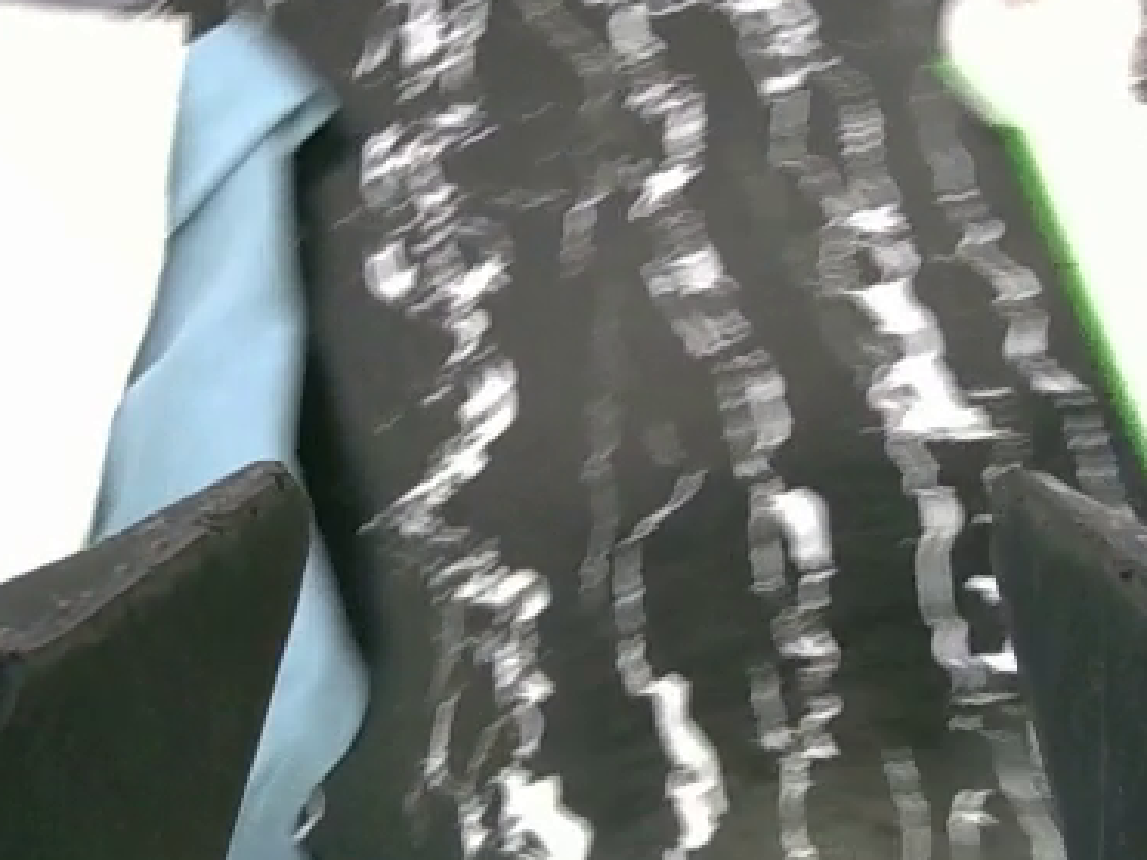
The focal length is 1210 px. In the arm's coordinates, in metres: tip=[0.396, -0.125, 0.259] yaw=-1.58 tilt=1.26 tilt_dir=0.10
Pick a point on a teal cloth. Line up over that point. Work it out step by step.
Teal cloth: pixel (208, 412)
Where the gripper would land: (893, 699)
Error right in the picture: about -0.238 m
Error up in the picture: about 0.101 m
Picture right, in the arm's axes = (cos(yaw), sin(yaw)) = (cos(-1.58), sin(-1.58)) = (-0.009, -1.000)
Picture up, in the arm's axes = (-sin(yaw), cos(yaw)) = (1.000, -0.009)
Move = error right * picture right + error up * picture up = -0.238 * (-0.009, -1.000) + 0.101 * (1.000, -0.009) = (0.103, 0.237) m
New position = tip + move = (0.396, -0.125) + (0.103, 0.237) = (0.499, 0.112) m
Distance to move = sqrt(0.103^2 + 0.237^2) = 0.258 m
Already lined up (within 0.02 m)? 0.258 >= 0.02, so no
